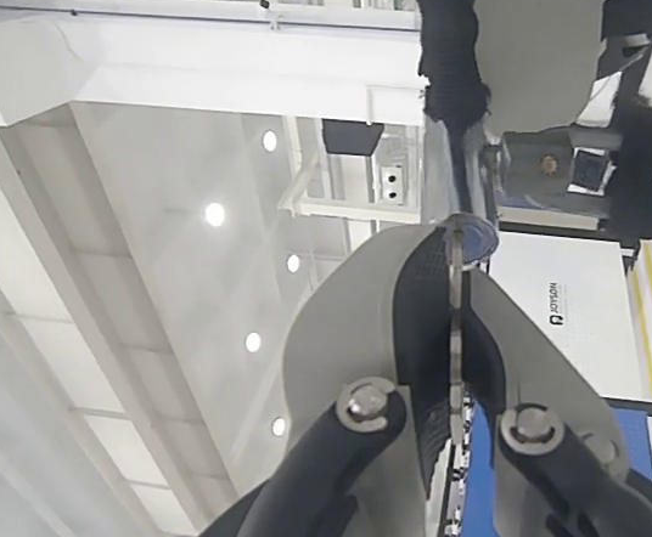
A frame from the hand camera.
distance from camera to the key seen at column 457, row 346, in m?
0.110
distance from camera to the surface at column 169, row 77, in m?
4.776
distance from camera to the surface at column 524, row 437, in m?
0.080
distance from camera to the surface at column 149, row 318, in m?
5.944
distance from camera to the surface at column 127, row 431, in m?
5.956
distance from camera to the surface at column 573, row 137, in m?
0.145
